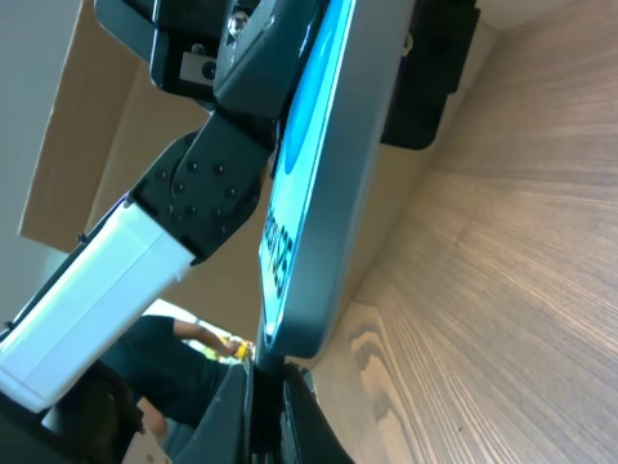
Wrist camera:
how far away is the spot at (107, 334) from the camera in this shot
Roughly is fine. I'd say 26 centimetres.
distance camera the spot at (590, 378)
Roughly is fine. Estimated at 36 centimetres.
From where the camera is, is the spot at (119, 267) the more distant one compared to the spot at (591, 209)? Nope.
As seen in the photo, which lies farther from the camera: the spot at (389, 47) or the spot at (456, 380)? The spot at (456, 380) lies farther out.
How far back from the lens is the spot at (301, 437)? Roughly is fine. Estimated at 6 centimetres.
